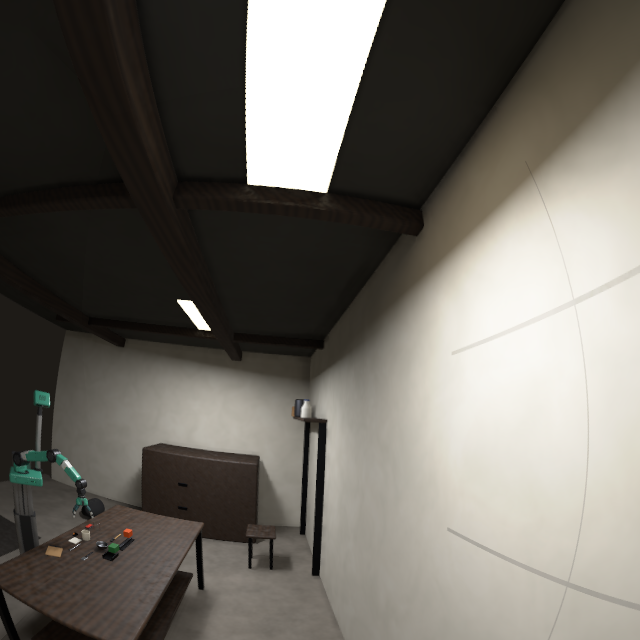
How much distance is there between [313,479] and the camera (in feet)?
12.089

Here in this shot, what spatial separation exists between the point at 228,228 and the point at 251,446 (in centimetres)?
391.8

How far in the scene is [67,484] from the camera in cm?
359.3

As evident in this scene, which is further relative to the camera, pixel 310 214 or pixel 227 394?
pixel 227 394

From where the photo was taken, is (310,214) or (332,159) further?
(310,214)

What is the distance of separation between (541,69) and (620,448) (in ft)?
3.206

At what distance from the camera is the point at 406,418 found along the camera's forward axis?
1.330 meters

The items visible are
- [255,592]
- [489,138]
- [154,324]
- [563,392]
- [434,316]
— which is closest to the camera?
[563,392]

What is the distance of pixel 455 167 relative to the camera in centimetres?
103.3

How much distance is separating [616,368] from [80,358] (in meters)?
6.426

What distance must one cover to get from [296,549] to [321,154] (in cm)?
442.5

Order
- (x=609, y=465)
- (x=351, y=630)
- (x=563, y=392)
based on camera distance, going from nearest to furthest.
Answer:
1. (x=609, y=465)
2. (x=563, y=392)
3. (x=351, y=630)

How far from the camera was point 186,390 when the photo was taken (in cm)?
459.5

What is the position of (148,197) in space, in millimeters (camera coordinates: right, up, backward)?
(-726, 519, -1068)

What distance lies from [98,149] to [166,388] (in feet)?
14.360

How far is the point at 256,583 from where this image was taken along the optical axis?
7.597ft

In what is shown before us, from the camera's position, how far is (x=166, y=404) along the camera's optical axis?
446.2 centimetres

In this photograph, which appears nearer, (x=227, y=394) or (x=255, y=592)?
(x=255, y=592)

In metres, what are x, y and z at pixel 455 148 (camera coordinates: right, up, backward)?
(0.530, 0.671, -0.972)

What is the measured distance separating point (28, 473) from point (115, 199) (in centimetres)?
217.1

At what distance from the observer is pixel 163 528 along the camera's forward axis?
1.955 m

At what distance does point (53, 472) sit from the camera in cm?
358.3

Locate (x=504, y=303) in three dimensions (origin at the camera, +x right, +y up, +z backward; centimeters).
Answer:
(53.4, 4.8, -76.4)
